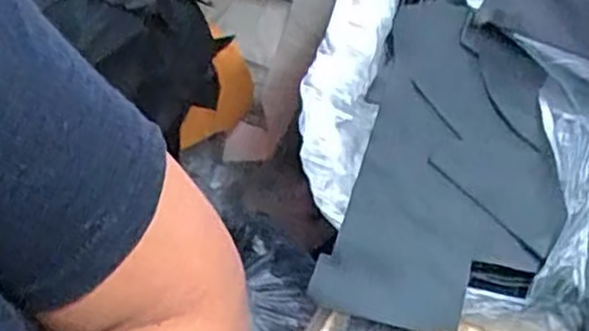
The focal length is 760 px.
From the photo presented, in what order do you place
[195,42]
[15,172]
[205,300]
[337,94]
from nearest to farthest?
[15,172] < [205,300] < [337,94] < [195,42]

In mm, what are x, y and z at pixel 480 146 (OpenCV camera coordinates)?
(100, -10, 411)

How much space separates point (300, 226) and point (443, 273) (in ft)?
2.982

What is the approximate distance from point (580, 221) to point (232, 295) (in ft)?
0.598

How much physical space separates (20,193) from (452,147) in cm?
24.8

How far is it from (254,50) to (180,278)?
99.9 centimetres

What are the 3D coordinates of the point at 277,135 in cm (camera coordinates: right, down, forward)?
(-2.9, -5.1, 128.8)

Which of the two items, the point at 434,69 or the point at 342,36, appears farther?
the point at 342,36

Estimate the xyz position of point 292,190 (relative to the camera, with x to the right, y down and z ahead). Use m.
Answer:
(-0.004, 0.043, 1.308)

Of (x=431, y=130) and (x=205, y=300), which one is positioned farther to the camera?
(x=431, y=130)

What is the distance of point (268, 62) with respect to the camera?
1.246 meters

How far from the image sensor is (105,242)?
0.253m

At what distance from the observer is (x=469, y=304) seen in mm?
395

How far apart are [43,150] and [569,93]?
0.275 m

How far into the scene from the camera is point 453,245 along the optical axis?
40.2 centimetres

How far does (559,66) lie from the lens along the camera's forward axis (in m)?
0.403

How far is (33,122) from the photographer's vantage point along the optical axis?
0.755ft

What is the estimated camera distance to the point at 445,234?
40.3 centimetres

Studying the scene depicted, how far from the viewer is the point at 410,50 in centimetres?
43.9

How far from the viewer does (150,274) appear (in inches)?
10.52

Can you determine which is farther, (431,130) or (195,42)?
(195,42)

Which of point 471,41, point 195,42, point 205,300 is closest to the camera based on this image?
point 205,300

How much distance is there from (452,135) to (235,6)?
2.899 feet
